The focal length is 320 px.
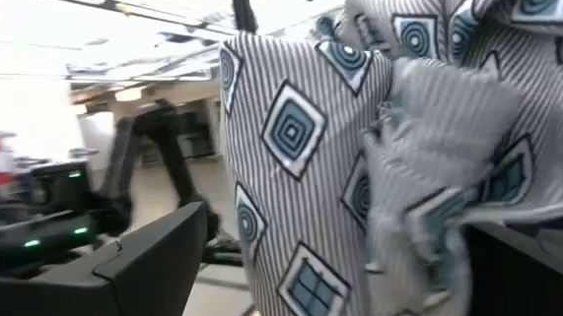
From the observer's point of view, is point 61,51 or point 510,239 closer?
point 510,239

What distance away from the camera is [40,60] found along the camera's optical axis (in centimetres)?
402.1

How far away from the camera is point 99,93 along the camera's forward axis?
4.359m

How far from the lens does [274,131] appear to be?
0.091 m

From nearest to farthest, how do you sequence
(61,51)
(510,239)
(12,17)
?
1. (510,239)
2. (12,17)
3. (61,51)

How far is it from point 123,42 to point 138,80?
1.682 feet

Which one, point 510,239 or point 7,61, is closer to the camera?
point 510,239

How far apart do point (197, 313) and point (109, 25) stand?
4.486 meters

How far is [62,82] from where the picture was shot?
4.184 m

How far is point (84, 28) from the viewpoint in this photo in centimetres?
399.6

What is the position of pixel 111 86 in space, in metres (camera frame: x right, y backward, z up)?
(-2.332, -4.386, 0.989)

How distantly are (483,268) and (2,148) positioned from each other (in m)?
4.965

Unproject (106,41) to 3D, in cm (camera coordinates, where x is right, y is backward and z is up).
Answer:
(-230.5, -421.0, 153.7)

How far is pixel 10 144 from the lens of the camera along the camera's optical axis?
150.35 inches

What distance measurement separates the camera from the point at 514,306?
0.069 metres

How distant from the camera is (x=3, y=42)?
3.767 m

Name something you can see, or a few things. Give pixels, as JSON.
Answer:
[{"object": "pack", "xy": [360, 177]}]

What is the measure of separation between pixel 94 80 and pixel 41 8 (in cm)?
95.7
